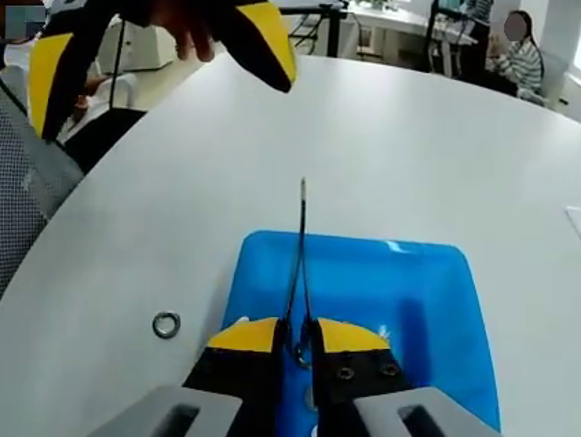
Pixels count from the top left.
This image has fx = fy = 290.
distance from camera to the tweezers at <303, 252>	154 mm
camera distance point <412, 196> minus point <355, 407>	200 mm
point <208, 173> camera depth	270 mm
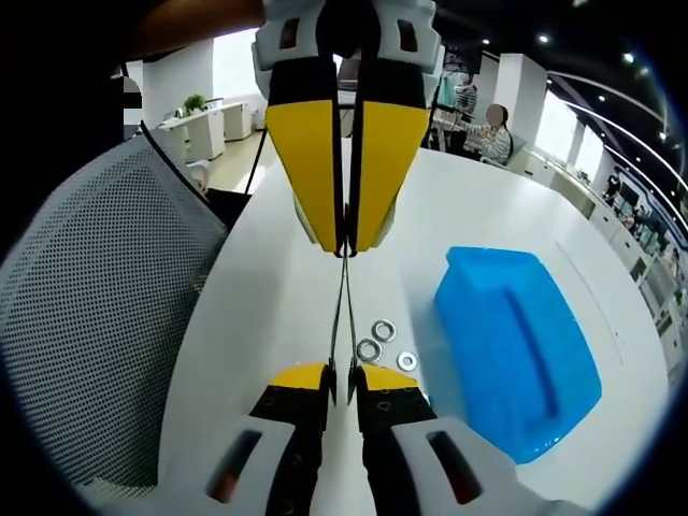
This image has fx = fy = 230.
distance from camera to point <497, 242>	280 mm
camera distance point <266, 232> minus the blue container at <516, 344>	90 mm
point <237, 152> camera depth	2756 mm
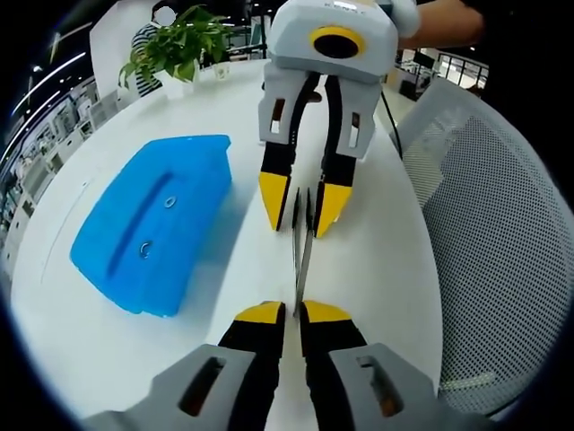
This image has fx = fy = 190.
distance from camera to point <166, 257>	99 mm
camera distance point <395, 254> minus point <268, 308>	49 mm
point <380, 206> camera depth	183 mm
